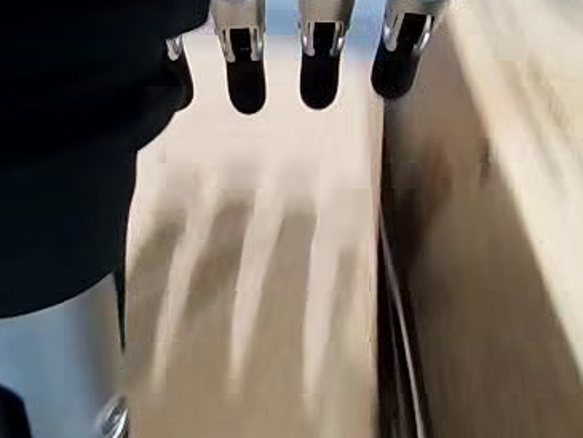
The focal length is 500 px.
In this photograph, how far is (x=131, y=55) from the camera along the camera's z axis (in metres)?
0.054

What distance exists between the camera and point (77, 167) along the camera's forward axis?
0.182 ft

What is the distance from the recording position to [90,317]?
0.071 meters

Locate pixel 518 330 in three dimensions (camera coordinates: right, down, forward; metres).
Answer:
(0.055, 0.027, 0.125)

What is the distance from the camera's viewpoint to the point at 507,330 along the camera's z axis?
0.130 m

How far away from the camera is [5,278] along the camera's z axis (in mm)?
61

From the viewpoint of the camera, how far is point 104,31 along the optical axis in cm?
5.0

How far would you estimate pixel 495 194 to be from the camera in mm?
141

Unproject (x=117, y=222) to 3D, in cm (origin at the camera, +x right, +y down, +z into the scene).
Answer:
(-2.3, 0.0, 6.6)

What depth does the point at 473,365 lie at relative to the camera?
0.476 ft

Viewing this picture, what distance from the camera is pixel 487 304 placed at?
0.459 feet

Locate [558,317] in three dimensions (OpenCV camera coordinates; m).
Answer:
(0.057, 0.021, 0.110)

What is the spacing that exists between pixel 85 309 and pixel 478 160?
124 mm

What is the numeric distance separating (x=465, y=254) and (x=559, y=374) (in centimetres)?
5.2

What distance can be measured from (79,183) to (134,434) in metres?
0.128

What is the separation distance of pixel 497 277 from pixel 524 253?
0.046ft
